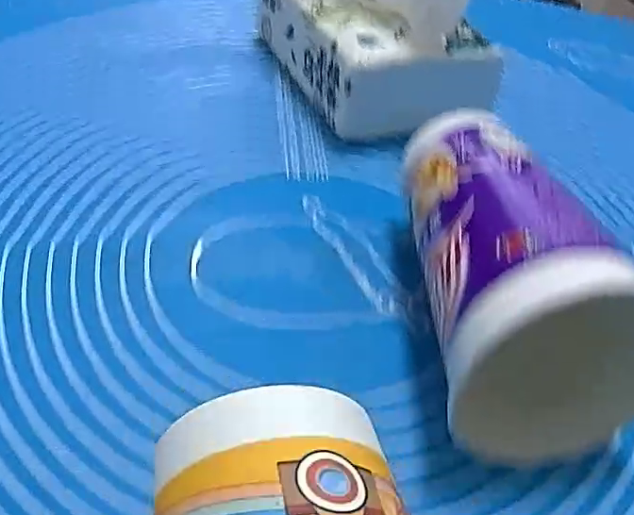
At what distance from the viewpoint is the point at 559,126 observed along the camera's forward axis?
39.3 centimetres

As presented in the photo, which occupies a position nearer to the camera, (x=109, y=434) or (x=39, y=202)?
(x=109, y=434)

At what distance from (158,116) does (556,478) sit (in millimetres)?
250

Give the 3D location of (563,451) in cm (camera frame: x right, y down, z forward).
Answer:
(8.3, 6.2, 21.8)

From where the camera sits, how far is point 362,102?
32.7 centimetres

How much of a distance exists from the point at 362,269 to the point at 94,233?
10.9 centimetres

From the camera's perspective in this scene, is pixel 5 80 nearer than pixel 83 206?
No

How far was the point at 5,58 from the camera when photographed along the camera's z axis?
0.38 metres

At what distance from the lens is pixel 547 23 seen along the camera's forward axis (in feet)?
1.70

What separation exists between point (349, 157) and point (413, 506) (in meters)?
0.18

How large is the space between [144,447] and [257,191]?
0.13 m

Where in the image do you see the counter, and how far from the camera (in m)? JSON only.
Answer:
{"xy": [22, 197], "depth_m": 0.291}

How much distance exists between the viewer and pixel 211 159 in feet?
1.06

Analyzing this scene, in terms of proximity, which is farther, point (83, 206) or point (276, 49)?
point (276, 49)

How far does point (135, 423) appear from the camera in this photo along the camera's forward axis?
0.710 feet

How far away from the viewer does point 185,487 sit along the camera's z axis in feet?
0.41

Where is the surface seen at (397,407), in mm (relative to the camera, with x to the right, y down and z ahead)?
(27, 50, 234)

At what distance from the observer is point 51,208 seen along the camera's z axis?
0.29 m
